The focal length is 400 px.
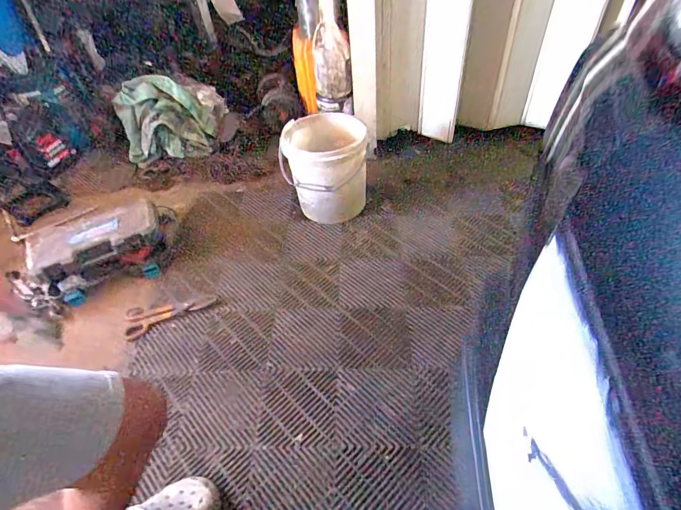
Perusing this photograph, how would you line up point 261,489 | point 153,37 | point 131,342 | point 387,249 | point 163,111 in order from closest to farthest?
point 261,489
point 131,342
point 387,249
point 163,111
point 153,37

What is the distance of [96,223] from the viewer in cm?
140.7

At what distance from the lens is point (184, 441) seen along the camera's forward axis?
99.1cm

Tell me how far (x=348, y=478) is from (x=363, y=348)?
1.115 feet

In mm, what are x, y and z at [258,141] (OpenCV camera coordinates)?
(-356, -493, 1726)

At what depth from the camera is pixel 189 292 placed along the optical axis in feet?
4.27

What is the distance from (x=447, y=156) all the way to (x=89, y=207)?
1505 mm

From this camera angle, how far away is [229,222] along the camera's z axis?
1.60 m

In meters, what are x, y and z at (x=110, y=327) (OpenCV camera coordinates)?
(-0.705, 0.222, 1.212)

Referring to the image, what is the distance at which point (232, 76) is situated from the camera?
205.0 cm

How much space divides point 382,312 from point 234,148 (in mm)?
1012

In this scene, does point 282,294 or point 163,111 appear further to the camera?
point 163,111

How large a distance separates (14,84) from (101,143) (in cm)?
40.7

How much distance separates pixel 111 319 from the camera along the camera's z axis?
1229mm

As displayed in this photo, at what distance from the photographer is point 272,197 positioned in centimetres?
164.3

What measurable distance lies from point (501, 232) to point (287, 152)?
2.533ft

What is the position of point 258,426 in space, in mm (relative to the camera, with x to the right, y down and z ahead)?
(-208, 437, 1009)

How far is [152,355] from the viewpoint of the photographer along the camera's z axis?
1.16 meters

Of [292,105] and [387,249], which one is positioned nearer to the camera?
[387,249]

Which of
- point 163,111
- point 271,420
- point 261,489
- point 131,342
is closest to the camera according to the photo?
point 261,489

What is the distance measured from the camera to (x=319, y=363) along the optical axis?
3.707 ft

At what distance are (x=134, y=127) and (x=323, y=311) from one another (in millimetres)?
1215

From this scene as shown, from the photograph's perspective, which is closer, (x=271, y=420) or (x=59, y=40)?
(x=271, y=420)
